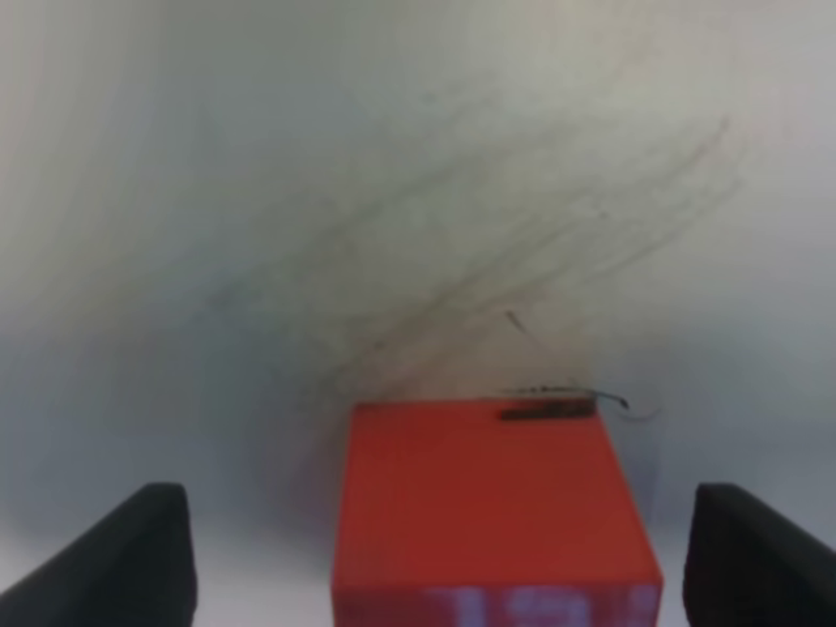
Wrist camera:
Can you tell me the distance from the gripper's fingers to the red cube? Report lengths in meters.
0.017 m

